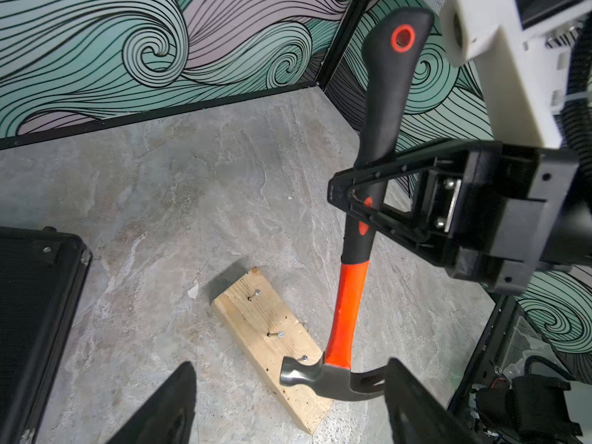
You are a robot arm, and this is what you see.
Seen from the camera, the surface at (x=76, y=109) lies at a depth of 41.0 cm.
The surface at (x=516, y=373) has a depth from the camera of 52.5 cm.
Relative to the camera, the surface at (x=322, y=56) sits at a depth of 72.1 cm.
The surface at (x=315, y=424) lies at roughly 31.2 cm from the camera.
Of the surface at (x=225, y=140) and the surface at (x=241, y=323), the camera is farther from the surface at (x=225, y=140).
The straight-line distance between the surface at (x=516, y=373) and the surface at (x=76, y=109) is 96.2 cm.
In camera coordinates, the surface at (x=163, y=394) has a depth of 7.3 cm.
